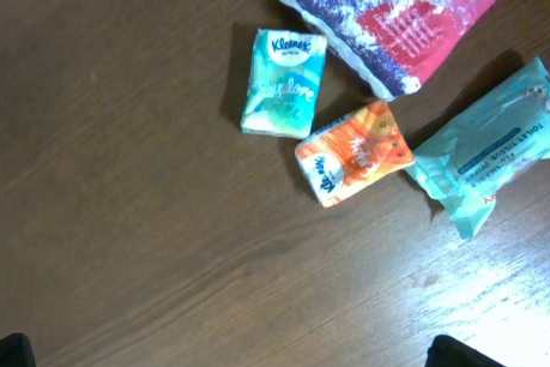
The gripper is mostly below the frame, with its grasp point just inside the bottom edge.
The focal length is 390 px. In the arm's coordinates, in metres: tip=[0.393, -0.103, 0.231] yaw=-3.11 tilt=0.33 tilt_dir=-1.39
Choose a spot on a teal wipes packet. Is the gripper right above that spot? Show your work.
Teal wipes packet: at (527, 125)
Where the gripper would land: (239, 226)
Offset right in the picture ≈ 0.201 m
Offset up in the picture ≈ 0.079 m
Picture right, in the arm's axes = (cos(yaw), sin(yaw)) = (cos(-3.11), sin(-3.11)) = (-1.000, -0.032)
Picture up, in the arm's axes = (-sin(yaw), cos(yaw)) = (0.032, -1.000)
Move = offset right × picture right + offset up × picture up = 0.201 × (-1.000, -0.032) + 0.079 × (0.032, -1.000) = (-0.198, -0.085) m
New position = tip + move = (0.393, -0.103) + (-0.198, -0.085) = (0.195, -0.188) m
Distance to move = √((-0.198)² + (-0.085)²) = 0.215 m
Lined up (within 0.02 m)? 0.215 ≥ 0.02, so no
